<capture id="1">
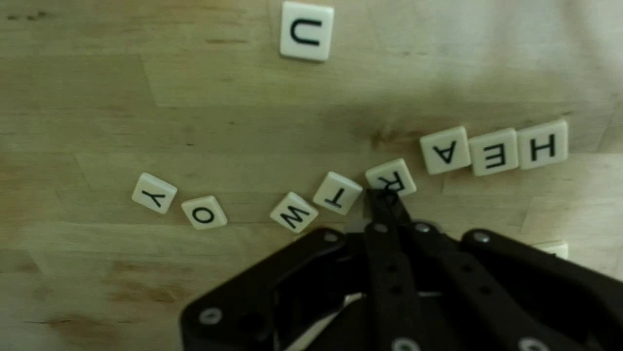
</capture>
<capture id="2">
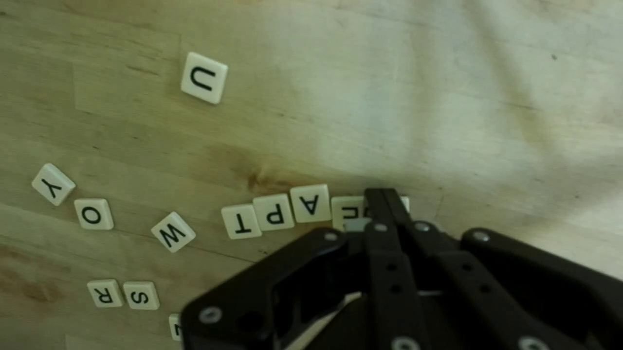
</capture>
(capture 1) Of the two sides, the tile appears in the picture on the right.
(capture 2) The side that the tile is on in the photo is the left.
